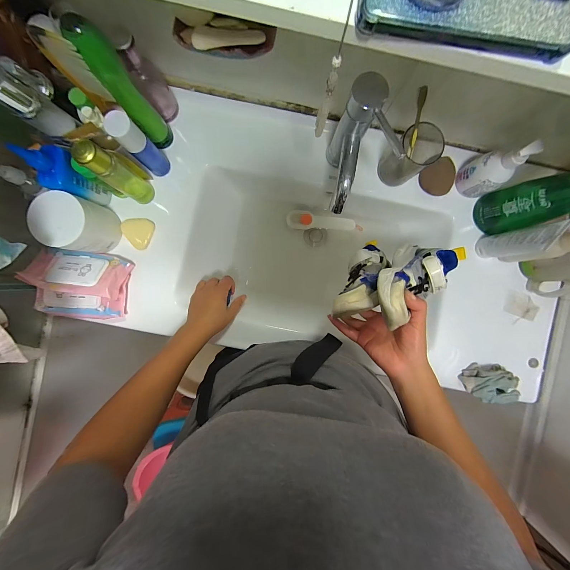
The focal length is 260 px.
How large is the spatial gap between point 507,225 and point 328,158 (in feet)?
1.180

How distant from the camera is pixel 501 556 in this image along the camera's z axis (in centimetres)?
15.1

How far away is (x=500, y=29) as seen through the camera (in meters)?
0.192

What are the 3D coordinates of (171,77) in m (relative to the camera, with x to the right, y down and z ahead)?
(-0.210, -0.382, 0.477)

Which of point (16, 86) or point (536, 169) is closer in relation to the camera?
point (16, 86)

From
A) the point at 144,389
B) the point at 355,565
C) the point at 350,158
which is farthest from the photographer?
the point at 350,158

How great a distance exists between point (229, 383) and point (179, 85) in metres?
0.542

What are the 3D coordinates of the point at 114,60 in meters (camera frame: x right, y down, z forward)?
(-0.217, -0.286, 0.328)

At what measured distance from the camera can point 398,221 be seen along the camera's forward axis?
1.896ft

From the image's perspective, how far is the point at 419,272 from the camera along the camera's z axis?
368 millimetres

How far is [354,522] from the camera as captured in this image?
0.154m

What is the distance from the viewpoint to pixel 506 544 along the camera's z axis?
0.159 meters

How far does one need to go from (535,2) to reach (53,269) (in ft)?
2.234

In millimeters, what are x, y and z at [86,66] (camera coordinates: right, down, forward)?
(-247, -271, 321)

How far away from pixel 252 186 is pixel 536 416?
0.765 metres

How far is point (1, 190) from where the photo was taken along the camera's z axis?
41.1 centimetres

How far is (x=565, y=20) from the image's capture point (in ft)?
0.632

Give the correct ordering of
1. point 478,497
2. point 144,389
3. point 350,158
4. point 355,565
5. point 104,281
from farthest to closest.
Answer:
point 104,281
point 350,158
point 144,389
point 478,497
point 355,565

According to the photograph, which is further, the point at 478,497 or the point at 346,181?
the point at 346,181

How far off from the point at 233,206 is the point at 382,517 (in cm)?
55.3

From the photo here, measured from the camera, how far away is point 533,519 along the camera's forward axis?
487 mm

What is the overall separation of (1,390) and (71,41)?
55.9 centimetres

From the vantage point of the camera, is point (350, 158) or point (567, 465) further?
point (567, 465)
